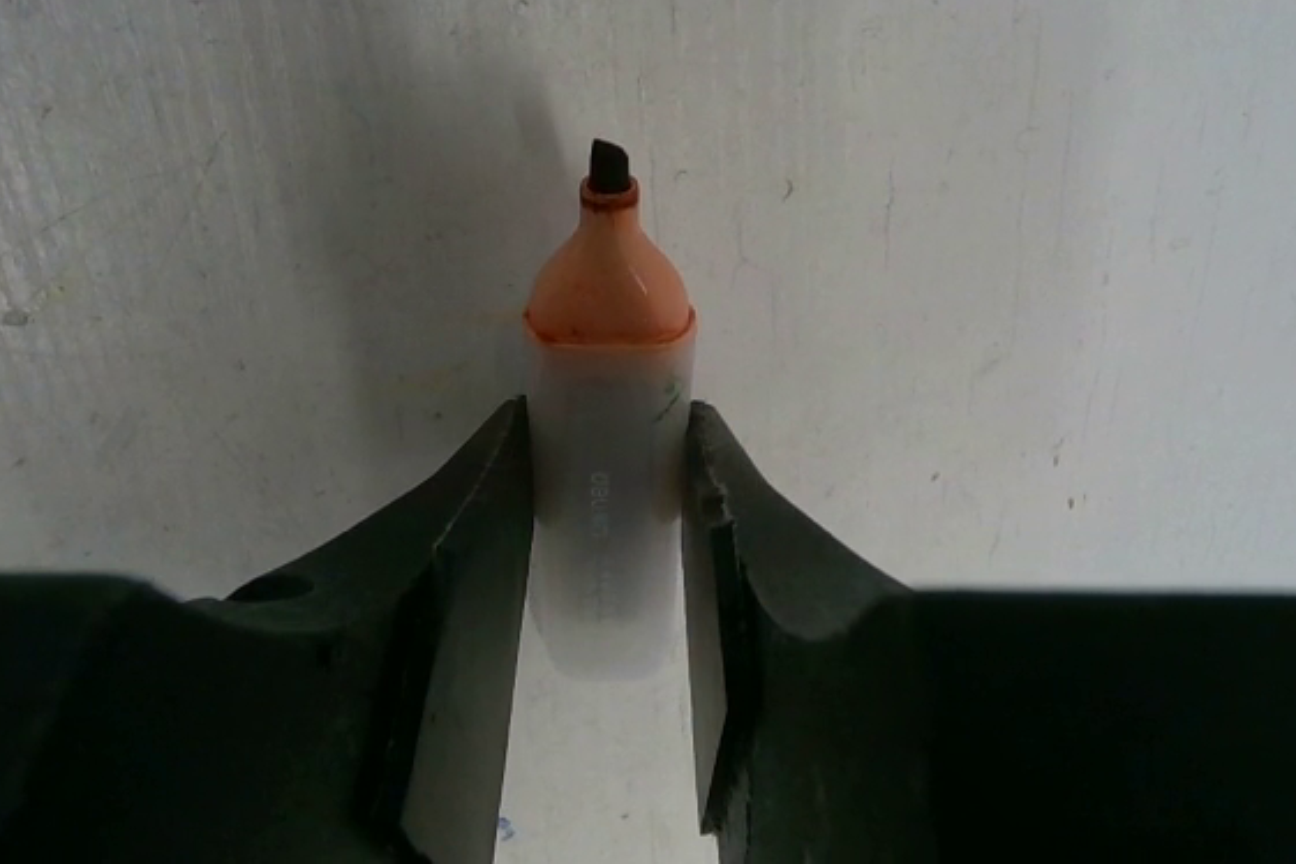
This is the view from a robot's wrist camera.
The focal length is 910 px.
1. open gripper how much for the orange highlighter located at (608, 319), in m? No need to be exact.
0.02 metres
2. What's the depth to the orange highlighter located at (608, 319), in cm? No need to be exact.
12 centimetres
